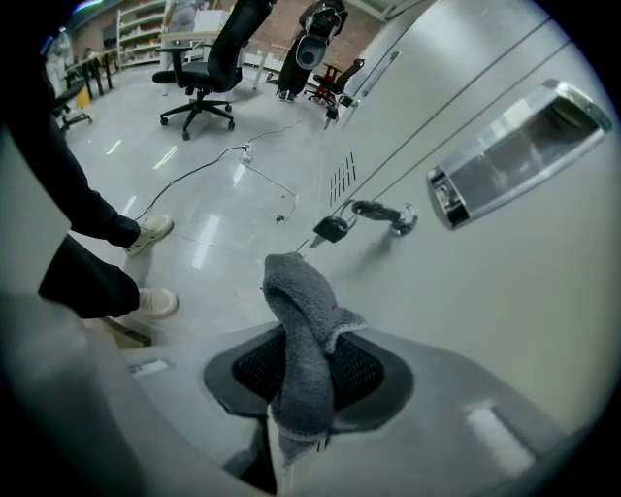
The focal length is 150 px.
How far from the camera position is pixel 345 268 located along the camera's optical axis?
13.2 cm

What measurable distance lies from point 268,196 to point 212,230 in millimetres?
371

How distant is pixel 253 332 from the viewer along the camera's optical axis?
0.076 m

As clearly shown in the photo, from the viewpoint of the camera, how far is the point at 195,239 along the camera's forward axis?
57.1 centimetres

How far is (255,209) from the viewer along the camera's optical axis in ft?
2.472

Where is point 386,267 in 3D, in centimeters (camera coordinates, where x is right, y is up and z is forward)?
(5.0, -1.2, 8.9)

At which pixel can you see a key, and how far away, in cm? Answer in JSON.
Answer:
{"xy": [330, 230], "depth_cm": 10.8}

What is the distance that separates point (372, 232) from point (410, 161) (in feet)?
0.200

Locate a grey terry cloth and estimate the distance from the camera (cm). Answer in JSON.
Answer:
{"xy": [296, 312], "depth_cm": 8.9}

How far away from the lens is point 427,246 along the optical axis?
66 millimetres

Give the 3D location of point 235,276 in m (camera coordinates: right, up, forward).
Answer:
(-0.331, -0.120, 0.591)

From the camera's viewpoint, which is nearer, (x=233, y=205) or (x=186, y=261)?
(x=186, y=261)

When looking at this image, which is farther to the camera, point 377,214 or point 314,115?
point 314,115

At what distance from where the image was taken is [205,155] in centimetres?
73.1

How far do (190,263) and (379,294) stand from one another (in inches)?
28.35

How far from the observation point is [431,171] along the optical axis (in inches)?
2.63

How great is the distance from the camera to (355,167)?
15.8 cm

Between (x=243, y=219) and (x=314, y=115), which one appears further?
(x=314, y=115)

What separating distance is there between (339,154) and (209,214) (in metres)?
0.695
